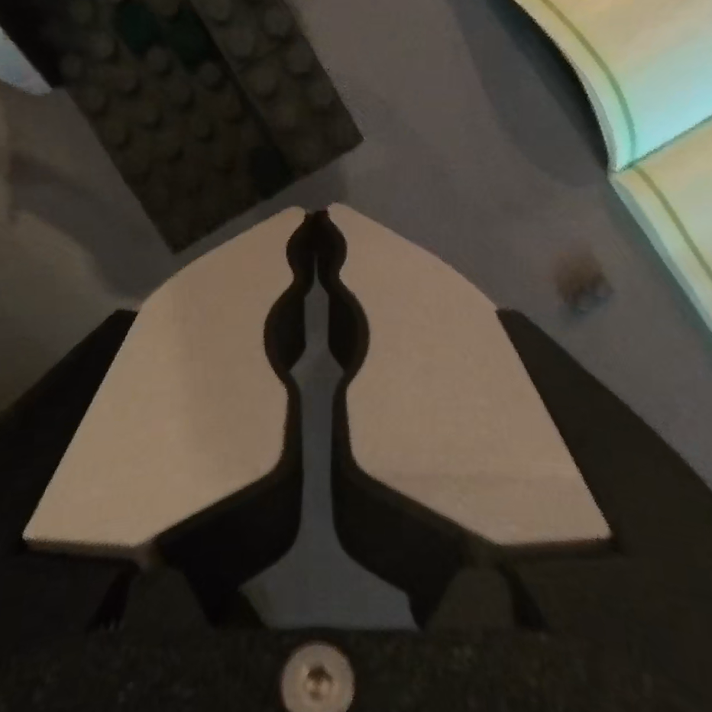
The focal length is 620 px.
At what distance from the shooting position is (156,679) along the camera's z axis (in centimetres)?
5.4

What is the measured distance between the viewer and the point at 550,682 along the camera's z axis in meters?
0.06

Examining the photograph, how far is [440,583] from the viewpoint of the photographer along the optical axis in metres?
0.08

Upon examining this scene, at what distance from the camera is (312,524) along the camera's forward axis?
21.4cm

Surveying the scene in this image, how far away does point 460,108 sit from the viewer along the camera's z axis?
21.9 centimetres

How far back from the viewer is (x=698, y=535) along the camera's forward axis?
71 mm

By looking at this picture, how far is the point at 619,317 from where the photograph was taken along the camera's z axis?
0.22 m

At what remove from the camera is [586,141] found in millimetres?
223

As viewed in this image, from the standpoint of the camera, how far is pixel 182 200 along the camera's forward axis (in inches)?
5.02
